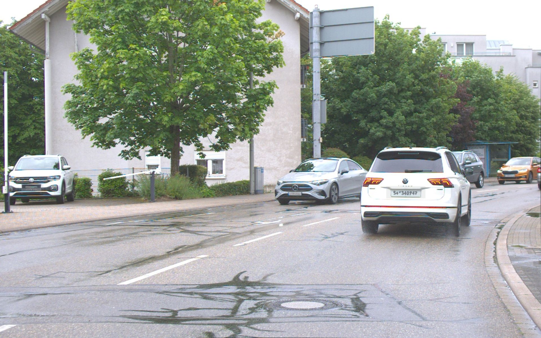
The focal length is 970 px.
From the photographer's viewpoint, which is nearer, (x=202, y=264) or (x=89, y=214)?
(x=202, y=264)

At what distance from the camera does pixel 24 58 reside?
76.5m

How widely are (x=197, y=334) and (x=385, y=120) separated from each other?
4326cm

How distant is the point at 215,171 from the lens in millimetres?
37552

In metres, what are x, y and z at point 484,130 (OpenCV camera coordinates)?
(13.59, -2.20, 60.87)

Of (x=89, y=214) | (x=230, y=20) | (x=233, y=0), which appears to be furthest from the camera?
(x=233, y=0)

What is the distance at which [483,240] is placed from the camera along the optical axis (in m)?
17.5

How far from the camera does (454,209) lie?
16481 mm

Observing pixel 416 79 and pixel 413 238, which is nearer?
pixel 413 238

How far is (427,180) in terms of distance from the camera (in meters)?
16.9

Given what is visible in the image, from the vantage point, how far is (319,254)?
48.3 feet

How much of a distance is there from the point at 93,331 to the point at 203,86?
23.8m

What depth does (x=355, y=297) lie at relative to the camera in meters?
10.4

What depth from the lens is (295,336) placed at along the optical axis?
809 cm

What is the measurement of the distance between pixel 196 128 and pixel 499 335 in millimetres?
26595

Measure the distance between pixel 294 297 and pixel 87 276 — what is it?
9.55 feet

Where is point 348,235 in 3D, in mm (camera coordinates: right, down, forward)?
(1473, 1286, 17939)

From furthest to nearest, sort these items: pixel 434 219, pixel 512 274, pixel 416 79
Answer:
1. pixel 416 79
2. pixel 434 219
3. pixel 512 274

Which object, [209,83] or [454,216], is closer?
[454,216]

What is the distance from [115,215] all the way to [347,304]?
1468 cm

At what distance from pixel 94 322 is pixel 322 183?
20971 millimetres

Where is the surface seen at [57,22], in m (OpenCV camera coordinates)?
(-9.89, -6.66, 45.20)

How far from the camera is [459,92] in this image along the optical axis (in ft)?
169
